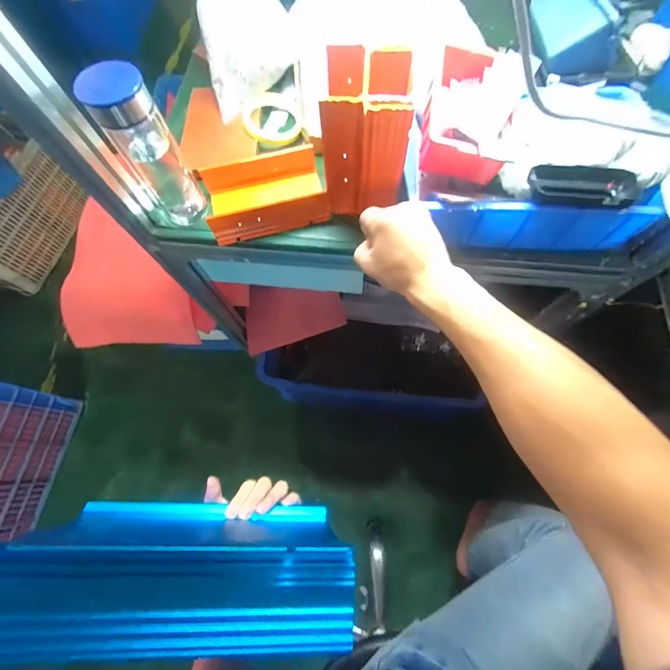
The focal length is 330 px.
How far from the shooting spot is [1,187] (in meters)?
1.100

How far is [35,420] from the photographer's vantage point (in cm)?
102.9

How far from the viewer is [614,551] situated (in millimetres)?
192

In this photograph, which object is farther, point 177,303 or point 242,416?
point 242,416

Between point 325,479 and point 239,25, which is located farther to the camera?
point 325,479

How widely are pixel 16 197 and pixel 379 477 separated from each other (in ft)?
5.111

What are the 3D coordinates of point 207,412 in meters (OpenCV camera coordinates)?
(-0.409, 0.250, 1.070)

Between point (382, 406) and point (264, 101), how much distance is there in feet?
2.869

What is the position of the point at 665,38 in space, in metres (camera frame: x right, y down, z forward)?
(0.494, -0.443, 0.499)

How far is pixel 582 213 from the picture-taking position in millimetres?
390

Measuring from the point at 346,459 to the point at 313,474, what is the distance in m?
0.120

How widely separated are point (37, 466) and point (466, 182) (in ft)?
4.639

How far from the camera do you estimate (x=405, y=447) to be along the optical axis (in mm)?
1043

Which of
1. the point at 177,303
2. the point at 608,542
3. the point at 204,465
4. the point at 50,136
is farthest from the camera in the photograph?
the point at 204,465

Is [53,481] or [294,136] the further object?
[53,481]

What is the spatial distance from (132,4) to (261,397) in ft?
6.522

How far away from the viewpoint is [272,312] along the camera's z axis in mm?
863

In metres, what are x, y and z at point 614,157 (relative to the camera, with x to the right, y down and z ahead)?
(0.317, -0.201, 0.378)

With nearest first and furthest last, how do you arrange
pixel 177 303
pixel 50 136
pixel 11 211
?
pixel 50 136
pixel 177 303
pixel 11 211

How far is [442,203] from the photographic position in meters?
0.383

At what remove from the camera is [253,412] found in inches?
44.19

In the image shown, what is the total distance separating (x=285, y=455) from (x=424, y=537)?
1.593 ft

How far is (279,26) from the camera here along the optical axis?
1.547 ft
